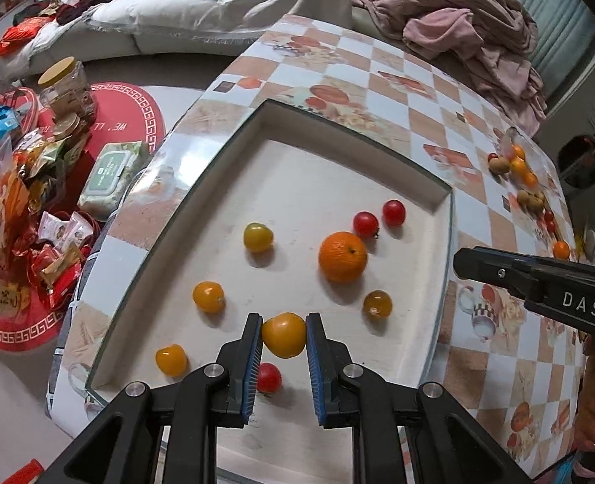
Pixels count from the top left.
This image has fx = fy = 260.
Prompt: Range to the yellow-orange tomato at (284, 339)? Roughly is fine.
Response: about 104 millimeters

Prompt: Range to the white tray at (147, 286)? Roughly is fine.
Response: about 161 millimeters

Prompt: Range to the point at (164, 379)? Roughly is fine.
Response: about 148 millimeters

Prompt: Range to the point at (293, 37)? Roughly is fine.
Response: about 362 millimeters

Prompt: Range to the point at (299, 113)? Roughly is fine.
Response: about 231 millimeters

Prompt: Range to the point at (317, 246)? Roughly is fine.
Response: about 209 millimeters

